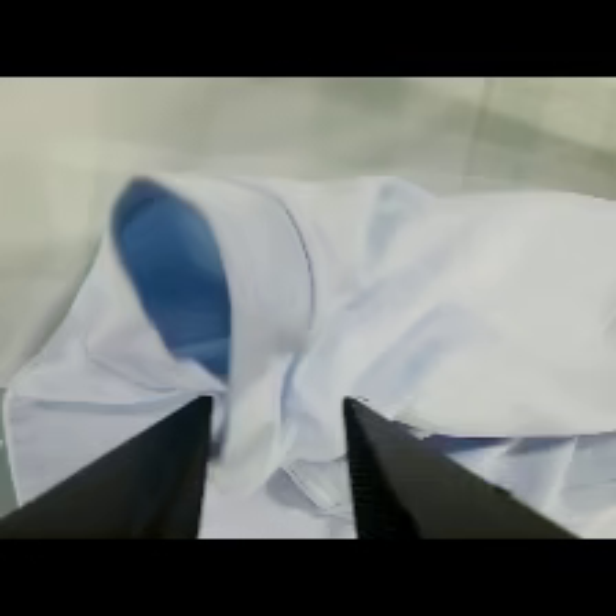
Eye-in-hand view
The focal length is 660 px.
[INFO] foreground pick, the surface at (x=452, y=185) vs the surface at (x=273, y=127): The surface at (x=273, y=127).
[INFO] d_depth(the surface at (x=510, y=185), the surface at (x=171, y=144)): 7.8 centimetres.
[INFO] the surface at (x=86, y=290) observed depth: 22.8 centimetres.
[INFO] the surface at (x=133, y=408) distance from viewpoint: 24.3 centimetres.
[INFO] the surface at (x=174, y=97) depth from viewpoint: 22.4 centimetres.
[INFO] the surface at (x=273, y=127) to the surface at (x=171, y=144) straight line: 3.9 centimetres.
